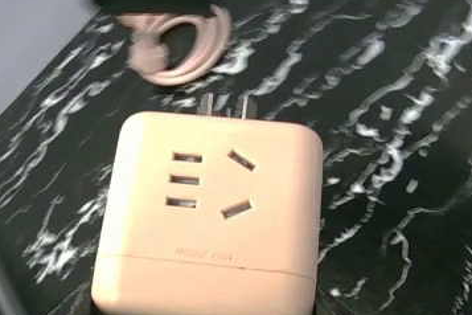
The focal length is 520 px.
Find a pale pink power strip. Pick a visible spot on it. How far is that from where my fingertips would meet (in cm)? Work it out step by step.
Where the fingertips would meet: pixel (205, 299), depth ≈ 14.9 cm
Pale pink power strip: pixel (208, 262), depth ≈ 12.4 cm
Ahead = object depth − fingertip depth = 12.4 − 14.9 = -2.5 cm
Right of the fingertips ≈ 0.1 cm
Down from the fingertips ≈ -1.2 cm
Total distance = √(ahead² + right² + down²) = √((-2.5)² + 0.1² + (-1.2)²) = 2.8 cm
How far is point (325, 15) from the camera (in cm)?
47.3
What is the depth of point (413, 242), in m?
0.359
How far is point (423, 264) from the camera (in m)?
0.351
